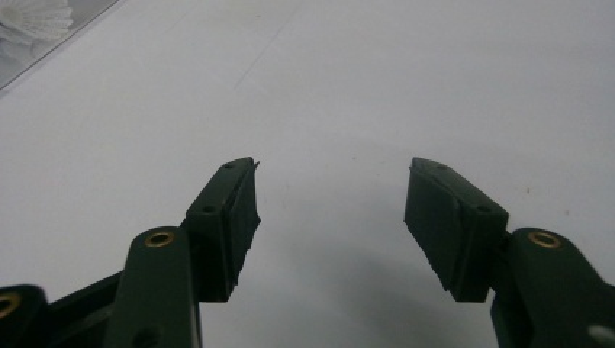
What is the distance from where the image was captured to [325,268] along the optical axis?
0.127 meters

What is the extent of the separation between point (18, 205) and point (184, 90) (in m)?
0.125

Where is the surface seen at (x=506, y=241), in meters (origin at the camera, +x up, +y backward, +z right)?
(-0.015, -0.071, 0.046)

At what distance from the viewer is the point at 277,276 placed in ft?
0.425

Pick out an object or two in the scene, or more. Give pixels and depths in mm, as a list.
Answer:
- shuttlecock feathers (32, 21): 337 mm

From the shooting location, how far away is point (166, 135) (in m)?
0.200

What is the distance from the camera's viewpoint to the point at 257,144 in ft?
0.583

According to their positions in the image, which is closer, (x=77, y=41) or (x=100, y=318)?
(x=100, y=318)

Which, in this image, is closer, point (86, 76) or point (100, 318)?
point (100, 318)

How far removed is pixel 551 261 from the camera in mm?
61

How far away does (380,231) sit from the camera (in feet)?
0.432

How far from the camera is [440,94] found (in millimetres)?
170

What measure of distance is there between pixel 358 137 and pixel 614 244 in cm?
10.7

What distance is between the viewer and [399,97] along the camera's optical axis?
175 millimetres

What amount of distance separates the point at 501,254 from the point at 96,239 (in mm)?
178

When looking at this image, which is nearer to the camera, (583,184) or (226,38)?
(583,184)

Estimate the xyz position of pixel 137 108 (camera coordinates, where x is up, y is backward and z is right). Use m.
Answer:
(0.048, -0.226, -0.122)

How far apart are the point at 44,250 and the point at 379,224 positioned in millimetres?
174
